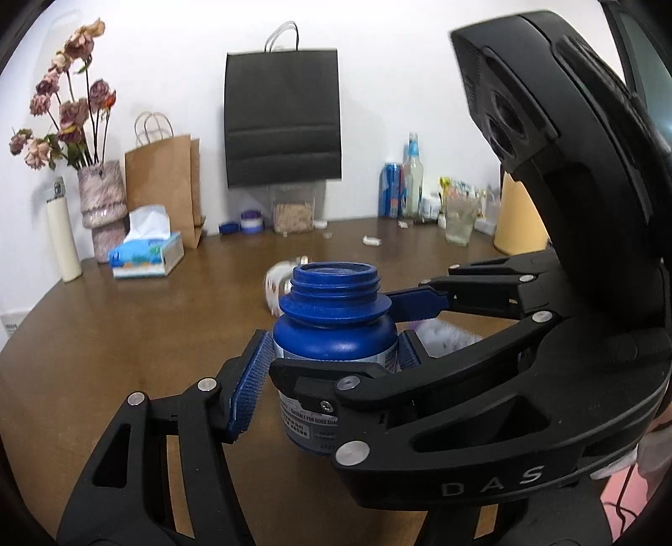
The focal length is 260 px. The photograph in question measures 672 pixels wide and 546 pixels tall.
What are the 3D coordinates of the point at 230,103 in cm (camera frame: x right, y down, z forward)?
(-21.7, -34.3, 43.1)

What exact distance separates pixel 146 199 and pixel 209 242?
0.643 ft

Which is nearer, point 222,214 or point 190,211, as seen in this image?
point 190,211

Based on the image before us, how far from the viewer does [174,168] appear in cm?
46.9

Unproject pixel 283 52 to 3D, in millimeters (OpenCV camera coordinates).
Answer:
(-110, -468, 409)

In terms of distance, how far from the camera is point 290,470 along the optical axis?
5.11 inches

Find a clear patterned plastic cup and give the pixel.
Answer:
(275, 290)

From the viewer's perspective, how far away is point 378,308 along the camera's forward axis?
4.33 inches

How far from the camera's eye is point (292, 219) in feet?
1.971

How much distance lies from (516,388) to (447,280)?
93mm

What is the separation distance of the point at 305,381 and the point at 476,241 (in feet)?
2.043

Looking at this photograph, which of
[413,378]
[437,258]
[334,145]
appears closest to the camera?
[413,378]

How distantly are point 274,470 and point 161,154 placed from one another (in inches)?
24.45

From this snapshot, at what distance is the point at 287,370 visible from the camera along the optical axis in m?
0.092

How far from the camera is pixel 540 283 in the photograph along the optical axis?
8.0cm

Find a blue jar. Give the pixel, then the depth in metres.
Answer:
(334, 332), 0.103 metres

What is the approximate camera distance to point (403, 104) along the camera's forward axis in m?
0.654

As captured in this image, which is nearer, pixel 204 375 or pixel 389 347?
pixel 389 347

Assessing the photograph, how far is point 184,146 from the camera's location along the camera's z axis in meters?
0.464
